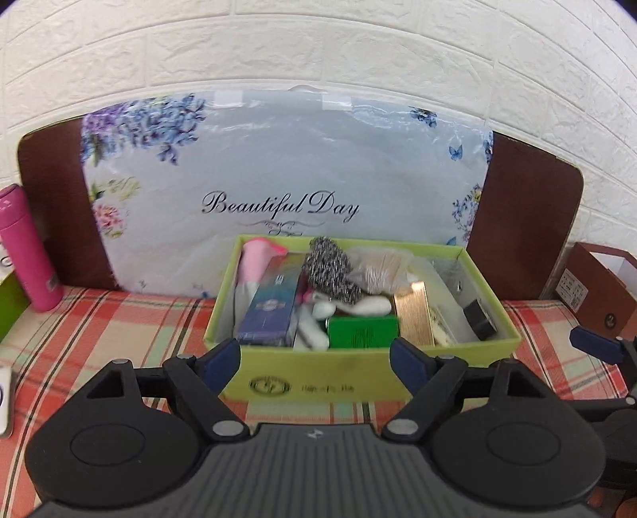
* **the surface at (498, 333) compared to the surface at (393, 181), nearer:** The surface at (498, 333)
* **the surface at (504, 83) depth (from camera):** 0.252 m
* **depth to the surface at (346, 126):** 0.270 m
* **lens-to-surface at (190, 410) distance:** 0.066 m
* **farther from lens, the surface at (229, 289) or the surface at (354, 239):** The surface at (354, 239)
